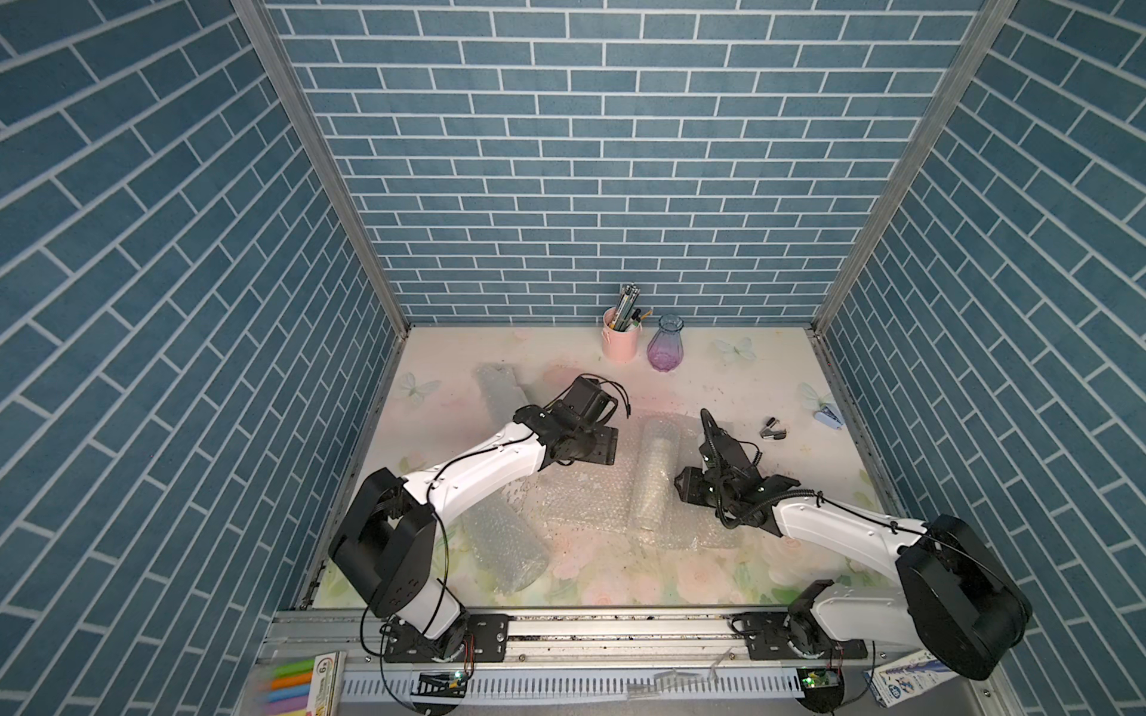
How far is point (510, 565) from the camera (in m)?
0.754
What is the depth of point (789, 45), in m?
0.759
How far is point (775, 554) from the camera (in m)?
0.849
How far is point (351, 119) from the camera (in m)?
0.848
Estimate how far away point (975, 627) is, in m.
0.424
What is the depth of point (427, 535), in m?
0.434
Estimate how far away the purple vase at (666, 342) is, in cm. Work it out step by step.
Physical span: about 15.2 cm
Edges: (666, 312), (666, 372)
Span in the image = 372 - 312 = 60 px
Focal length: about 440 px
Distance = focal length * physical span / span in the image = 440 * 15.2 / 60 = 111.5 cm
